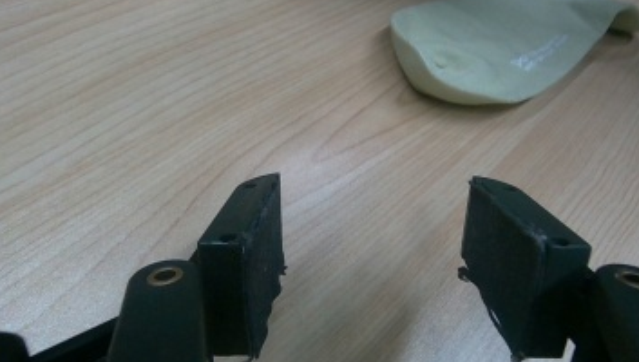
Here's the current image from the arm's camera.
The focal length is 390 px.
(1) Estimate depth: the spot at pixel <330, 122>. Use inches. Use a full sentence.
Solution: Looking through the camera, the spot at pixel <330, 122> is about 6.0 inches away.
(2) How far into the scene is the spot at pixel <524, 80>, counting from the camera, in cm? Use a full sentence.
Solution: The spot at pixel <524, 80> lies at roughly 18.2 centimeters from the camera.
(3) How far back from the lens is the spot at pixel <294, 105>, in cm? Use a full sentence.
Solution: Along the camera's viewing axis, the spot at pixel <294, 105> is 15.6 centimeters out.
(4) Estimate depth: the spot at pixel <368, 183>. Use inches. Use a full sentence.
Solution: Looking through the camera, the spot at pixel <368, 183> is about 5.5 inches away.
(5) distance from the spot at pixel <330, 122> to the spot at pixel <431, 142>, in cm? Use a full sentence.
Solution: The spot at pixel <431, 142> lies at a distance from the spot at pixel <330, 122> of about 4.1 centimeters.
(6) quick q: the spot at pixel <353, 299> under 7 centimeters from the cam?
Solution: No.
